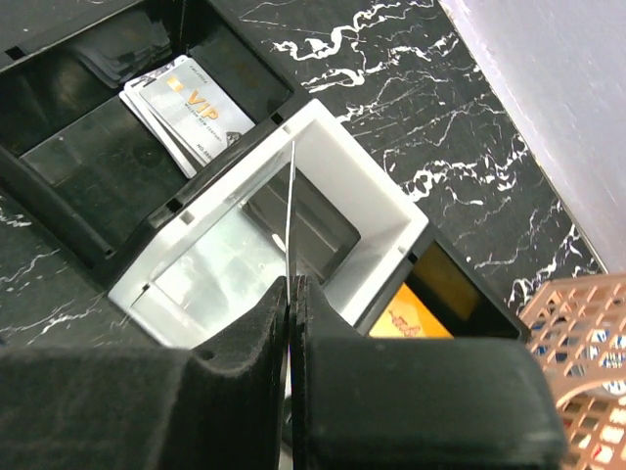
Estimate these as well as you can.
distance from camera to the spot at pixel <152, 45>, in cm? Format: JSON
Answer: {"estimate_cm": 27.5}
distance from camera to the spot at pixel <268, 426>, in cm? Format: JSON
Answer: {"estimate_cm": 6.0}
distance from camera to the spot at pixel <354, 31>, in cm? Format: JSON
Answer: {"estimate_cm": 40.0}
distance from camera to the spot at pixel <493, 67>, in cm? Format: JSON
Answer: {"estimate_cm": 47.4}
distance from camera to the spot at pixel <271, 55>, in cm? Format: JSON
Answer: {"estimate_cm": 26.2}
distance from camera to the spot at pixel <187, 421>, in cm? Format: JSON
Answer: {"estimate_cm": 3.0}
